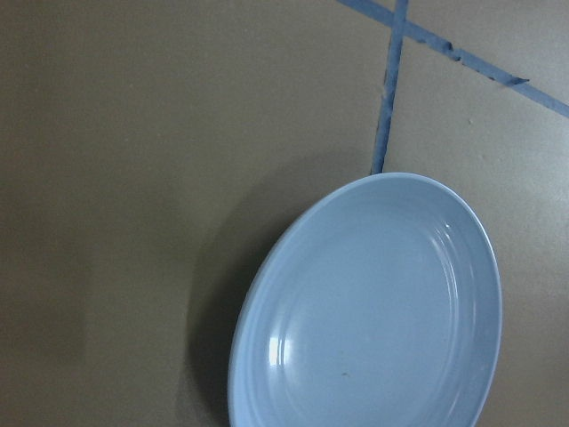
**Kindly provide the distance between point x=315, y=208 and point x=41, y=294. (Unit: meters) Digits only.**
0.122

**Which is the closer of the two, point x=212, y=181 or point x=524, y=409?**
point x=212, y=181

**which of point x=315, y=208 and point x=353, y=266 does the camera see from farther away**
point x=353, y=266

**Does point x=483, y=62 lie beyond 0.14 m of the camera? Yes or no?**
Yes.

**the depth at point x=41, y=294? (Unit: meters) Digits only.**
0.166

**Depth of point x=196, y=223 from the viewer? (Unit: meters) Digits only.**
0.196

